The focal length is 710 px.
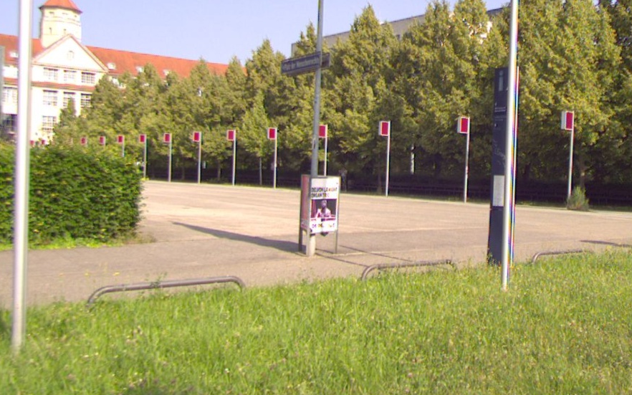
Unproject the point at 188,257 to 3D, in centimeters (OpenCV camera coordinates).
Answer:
(-188, 85, 1103)

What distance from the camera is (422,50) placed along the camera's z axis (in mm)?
44096

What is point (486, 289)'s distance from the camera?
6.98 metres

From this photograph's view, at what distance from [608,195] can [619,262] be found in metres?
27.4

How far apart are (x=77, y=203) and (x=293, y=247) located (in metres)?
3.48

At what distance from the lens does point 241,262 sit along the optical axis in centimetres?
1071

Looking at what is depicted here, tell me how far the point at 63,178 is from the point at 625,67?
91.3 feet

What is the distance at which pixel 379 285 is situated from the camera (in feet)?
24.8

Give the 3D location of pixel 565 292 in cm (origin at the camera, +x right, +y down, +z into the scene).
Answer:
(276, 101, 760)

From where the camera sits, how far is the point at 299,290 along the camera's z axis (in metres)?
7.70

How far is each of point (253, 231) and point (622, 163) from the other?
28.4 m

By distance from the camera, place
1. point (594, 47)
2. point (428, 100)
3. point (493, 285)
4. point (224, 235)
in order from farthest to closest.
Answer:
point (428, 100)
point (594, 47)
point (224, 235)
point (493, 285)

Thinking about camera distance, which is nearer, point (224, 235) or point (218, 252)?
point (218, 252)

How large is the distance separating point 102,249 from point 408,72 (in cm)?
3939

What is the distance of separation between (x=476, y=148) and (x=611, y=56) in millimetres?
7913

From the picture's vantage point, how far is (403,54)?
49.5 metres

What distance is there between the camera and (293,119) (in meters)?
52.0

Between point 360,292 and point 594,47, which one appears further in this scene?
point 594,47

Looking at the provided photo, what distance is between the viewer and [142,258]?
424 inches

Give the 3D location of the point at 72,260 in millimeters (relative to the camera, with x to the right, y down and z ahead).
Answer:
(-3355, 844, 10461)

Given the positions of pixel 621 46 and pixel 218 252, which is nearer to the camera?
pixel 218 252

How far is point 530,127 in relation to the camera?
30758mm

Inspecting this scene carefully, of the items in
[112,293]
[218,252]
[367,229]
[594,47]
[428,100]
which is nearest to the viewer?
[112,293]
